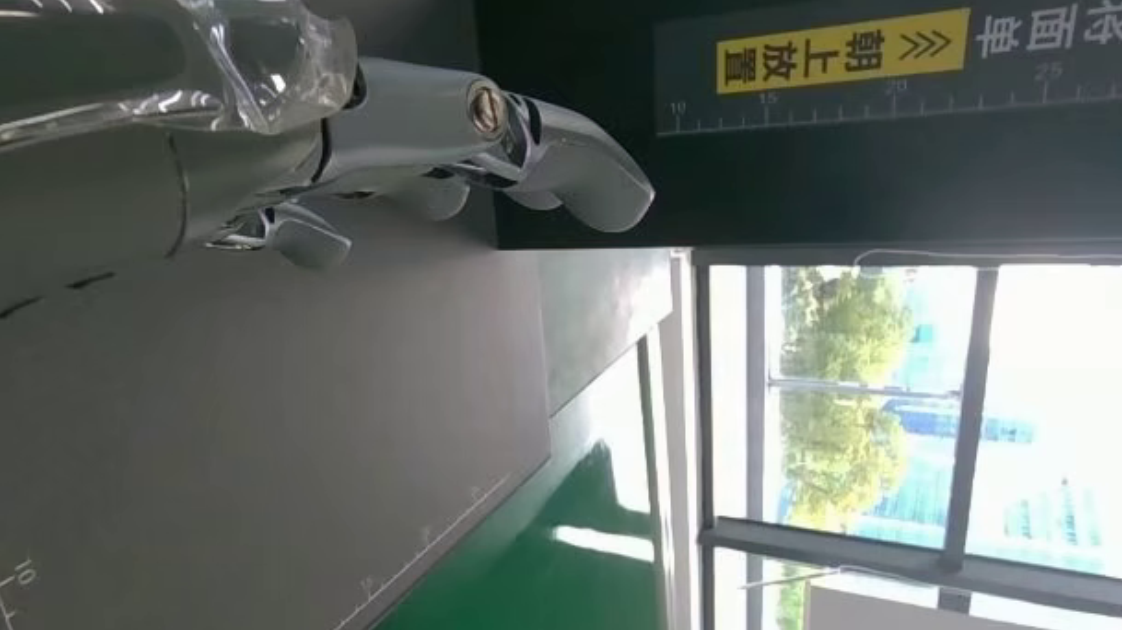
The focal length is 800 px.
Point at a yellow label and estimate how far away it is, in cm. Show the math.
Location: (894, 46)
Endpoints: (839, 24), (847, 82)
Size in pixels = sqrt((847 - 839)**2 + (82 - 24)**2) = 59 px
True size ~ 1.9 cm
Distance from the camera = focal length * true size / size in pixels = 800 * 1.9 / 59 = 25.8 cm
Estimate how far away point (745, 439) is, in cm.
157.7
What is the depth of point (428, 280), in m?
0.337
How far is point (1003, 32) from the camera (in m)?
0.246
